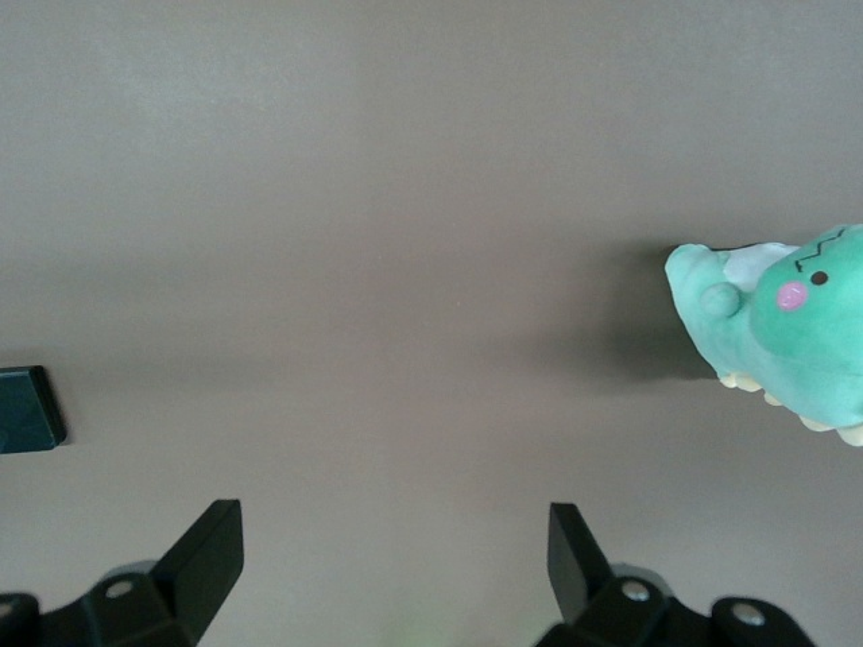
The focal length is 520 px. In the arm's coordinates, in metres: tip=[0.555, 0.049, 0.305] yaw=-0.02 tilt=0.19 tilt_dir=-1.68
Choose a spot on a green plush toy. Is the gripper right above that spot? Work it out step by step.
Green plush toy: at (771, 310)
Going straight down, the gripper lands at: (424, 286)
Offset right in the image ≈ 0.220 m
Offset up in the image ≈ 0.015 m, ignoring height (the point only appears below the landing spot because of the viewpoint)
Image right, in the arm's axes = (cos(yaw), sin(yaw)) = (cos(-0.02), sin(-0.02)) = (1.000, -0.020)
Image up, in the arm's axes = (-sin(yaw), cos(yaw)) = (0.020, 1.000)
Move = offset right * image right + offset up * image up = 0.220 * (1.000, -0.020) + 0.015 * (0.020, 1.000) = (0.220, 0.011) m
Goal = tip + move = (0.555, 0.049) + (0.220, 0.011) = (0.775, 0.060) m
Distance to move = sqrt(0.220^2 + 0.011^2) = 0.220 m
Lined up (within 0.02 m)? 0.220 >= 0.02, so no
